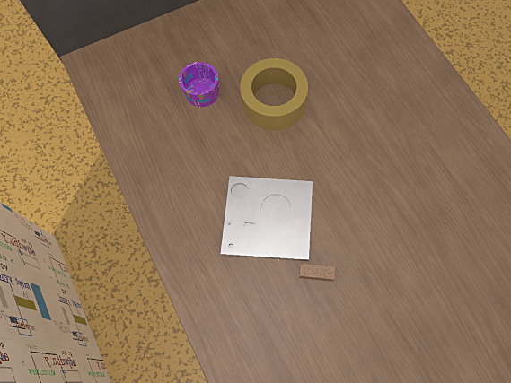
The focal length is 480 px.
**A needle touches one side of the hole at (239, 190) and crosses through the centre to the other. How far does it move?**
1 in

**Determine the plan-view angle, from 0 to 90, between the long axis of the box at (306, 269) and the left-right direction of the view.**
7 degrees

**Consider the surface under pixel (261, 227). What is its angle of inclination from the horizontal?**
0 degrees

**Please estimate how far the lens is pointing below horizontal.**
68 degrees

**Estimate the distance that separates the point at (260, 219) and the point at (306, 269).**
4 in

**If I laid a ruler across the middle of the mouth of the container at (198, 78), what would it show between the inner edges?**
2 in

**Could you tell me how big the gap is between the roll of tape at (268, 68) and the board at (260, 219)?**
4 in

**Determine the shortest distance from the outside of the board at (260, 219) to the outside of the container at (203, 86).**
6 in

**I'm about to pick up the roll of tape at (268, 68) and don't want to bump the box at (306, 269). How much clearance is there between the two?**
9 in

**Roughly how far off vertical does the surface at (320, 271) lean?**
90 degrees

